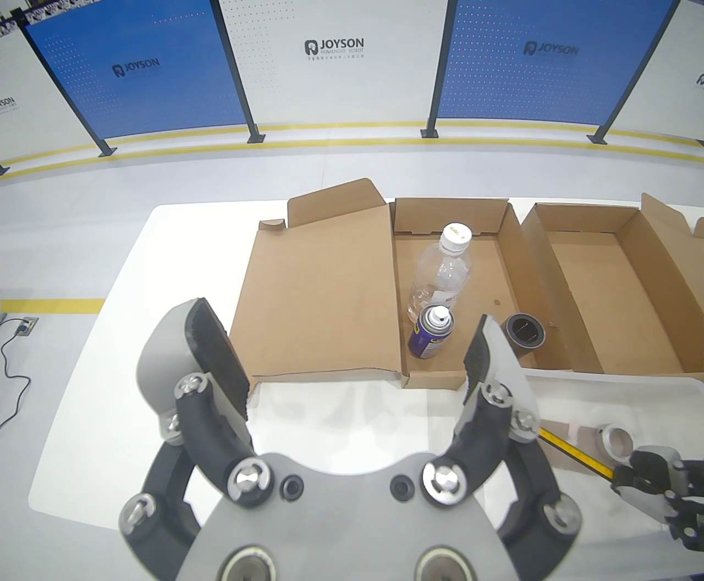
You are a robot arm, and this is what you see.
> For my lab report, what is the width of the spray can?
roughly 3.9 cm
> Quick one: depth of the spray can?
roughly 31.3 cm
